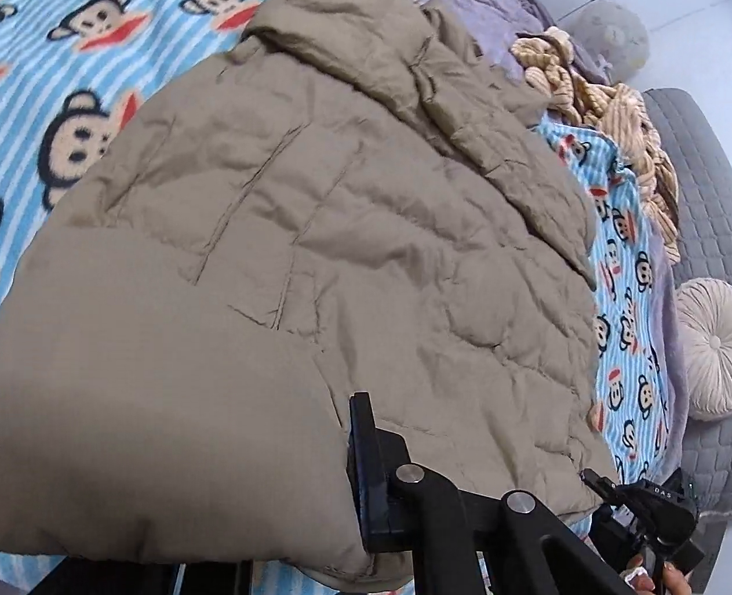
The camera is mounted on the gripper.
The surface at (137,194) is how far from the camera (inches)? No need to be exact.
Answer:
5 in
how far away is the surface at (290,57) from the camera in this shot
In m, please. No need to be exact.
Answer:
0.22 m
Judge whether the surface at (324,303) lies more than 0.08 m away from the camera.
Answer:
yes
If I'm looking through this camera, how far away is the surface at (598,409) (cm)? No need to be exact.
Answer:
44 cm
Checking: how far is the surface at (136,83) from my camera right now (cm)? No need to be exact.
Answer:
17 cm
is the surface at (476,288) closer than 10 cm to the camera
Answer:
no
